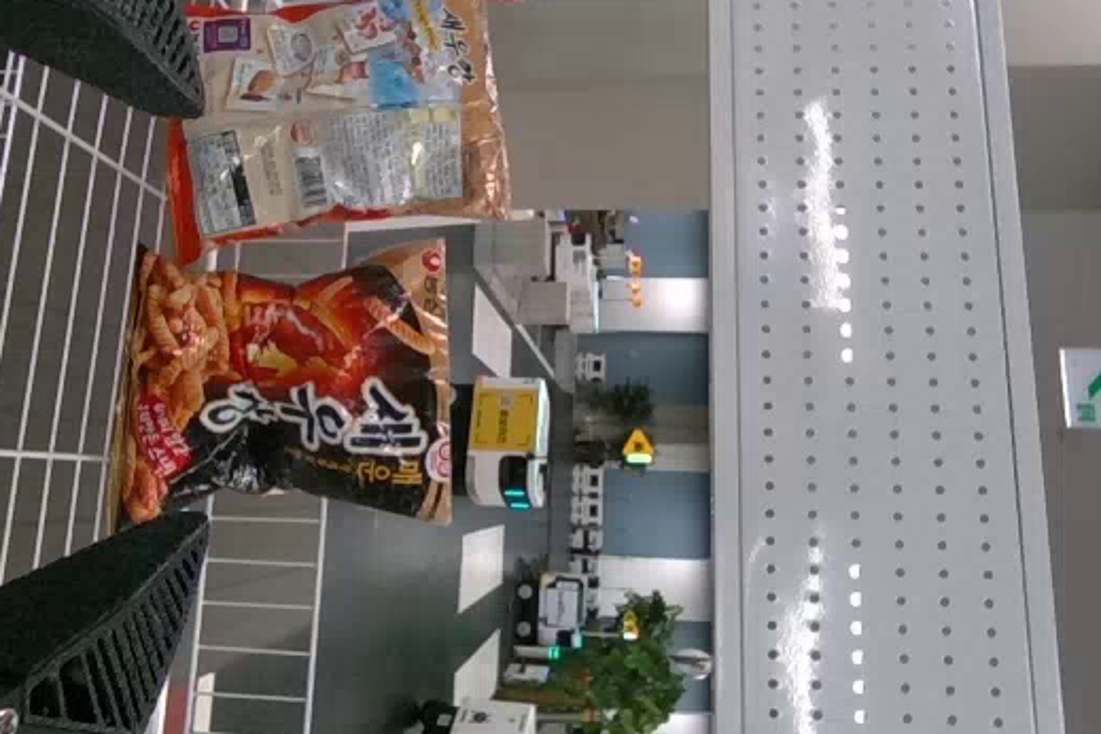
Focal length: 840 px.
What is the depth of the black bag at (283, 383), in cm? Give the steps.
True span ≈ 18.6 cm
Opposite edges: (122, 385), (451, 381)
Span in the image = √((451 − 122)² + (385 − 381)²) = 329 px
Distance from the camera = focal length × true span / span in the image = 840 × 18.6 / 329 = 47.5 cm
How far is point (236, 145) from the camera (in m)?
0.51
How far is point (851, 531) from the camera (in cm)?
49.7
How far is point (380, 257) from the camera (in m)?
0.52
